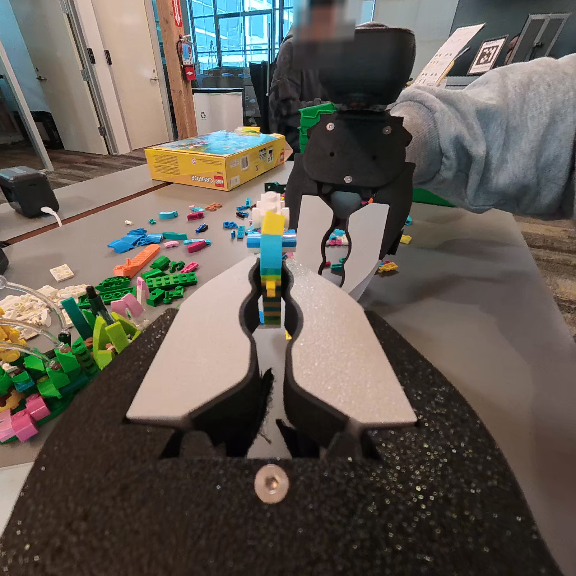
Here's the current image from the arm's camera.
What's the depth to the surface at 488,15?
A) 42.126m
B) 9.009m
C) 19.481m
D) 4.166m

D) 4.166m

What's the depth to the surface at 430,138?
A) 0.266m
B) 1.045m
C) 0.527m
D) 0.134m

A) 0.266m

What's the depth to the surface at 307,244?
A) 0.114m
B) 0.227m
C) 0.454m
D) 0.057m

B) 0.227m

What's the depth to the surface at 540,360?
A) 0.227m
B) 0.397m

A) 0.227m

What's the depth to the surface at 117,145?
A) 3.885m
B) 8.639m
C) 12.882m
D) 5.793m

A) 3.885m

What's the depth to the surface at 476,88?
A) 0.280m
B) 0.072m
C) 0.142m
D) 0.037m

A) 0.280m

